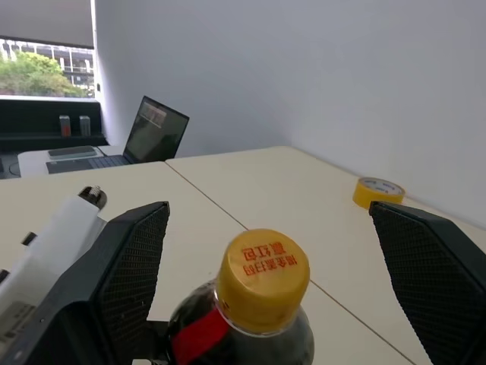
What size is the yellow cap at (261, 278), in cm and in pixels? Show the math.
Real size ≈ 3.1 cm
Edges: (242, 328), (280, 233)
Apparent size = sqrt((280 - 242)^2 + (328 - 233)^2) = 102 px
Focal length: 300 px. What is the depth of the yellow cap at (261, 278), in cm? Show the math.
Depth = focal length * real size / apparent size = 300 * 3.1 / 102 = 9.1 cm
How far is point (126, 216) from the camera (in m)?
0.084
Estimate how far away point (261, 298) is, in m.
0.082
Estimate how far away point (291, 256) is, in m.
0.093
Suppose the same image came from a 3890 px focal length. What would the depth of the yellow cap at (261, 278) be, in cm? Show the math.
Depth = focal length * real size / apparent size = 3890 * 3.1 / 102 = 118.2 cm
